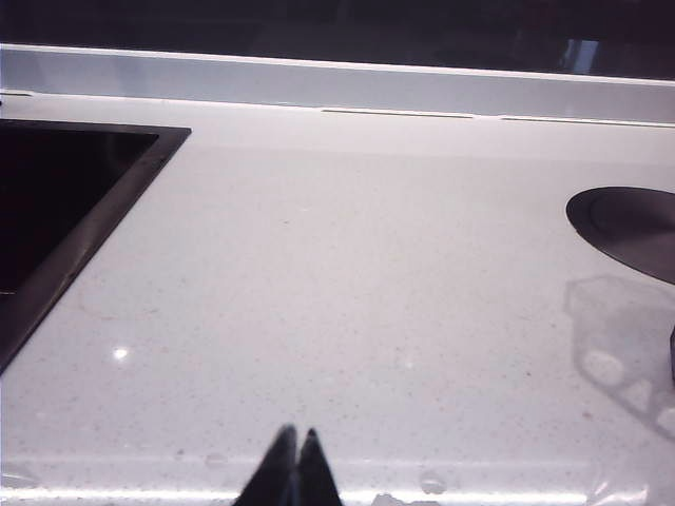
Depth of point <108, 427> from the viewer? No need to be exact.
20 centimetres
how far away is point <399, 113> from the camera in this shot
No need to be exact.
62 centimetres
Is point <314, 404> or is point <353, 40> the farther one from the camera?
point <353, 40>
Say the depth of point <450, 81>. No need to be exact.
62 centimetres
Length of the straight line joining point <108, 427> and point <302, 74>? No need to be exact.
51 centimetres
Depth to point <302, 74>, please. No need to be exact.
61 centimetres
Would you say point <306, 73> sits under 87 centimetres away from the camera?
yes
